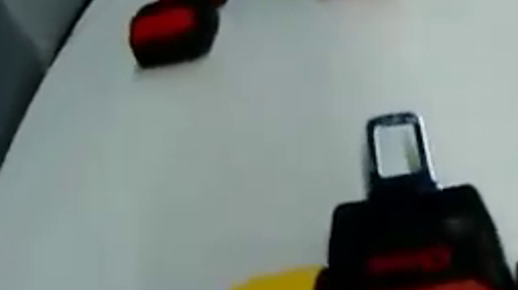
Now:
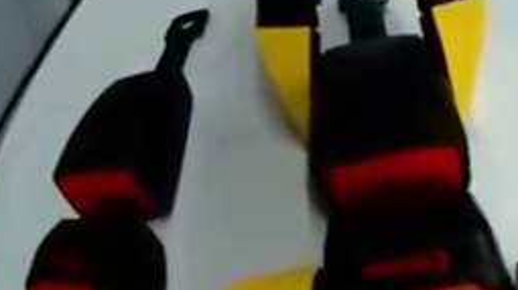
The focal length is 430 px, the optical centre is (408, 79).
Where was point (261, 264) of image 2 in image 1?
[276, 15]
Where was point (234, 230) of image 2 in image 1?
[263, 6]
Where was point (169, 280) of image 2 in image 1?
[220, 30]
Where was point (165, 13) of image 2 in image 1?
out of view
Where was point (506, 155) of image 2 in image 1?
out of view
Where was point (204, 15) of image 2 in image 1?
out of view
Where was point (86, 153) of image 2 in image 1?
out of view
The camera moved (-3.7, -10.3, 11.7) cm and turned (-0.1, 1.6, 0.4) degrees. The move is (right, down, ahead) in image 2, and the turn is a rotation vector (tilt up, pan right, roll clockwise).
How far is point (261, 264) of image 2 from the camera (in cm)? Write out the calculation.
In image 1: (276, 15)
Lens distortion: too large to triangulate
Depth by eye ≈ 13.2 cm
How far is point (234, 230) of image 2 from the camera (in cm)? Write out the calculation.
In image 1: (263, 6)
Lens distortion: too large to triangulate
Depth by eye ≈ 14.2 cm
